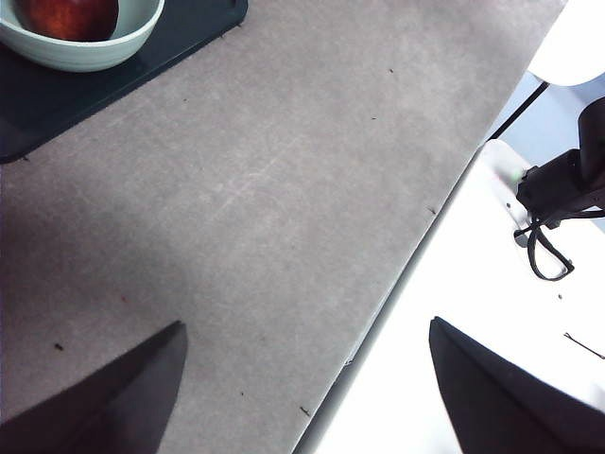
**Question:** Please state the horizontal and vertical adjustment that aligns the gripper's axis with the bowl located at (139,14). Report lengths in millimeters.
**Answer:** 124 left / 106 up

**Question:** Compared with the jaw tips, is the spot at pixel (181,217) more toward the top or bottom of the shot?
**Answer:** top

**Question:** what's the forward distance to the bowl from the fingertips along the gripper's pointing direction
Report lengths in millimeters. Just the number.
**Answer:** 241

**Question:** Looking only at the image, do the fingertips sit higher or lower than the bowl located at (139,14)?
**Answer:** lower

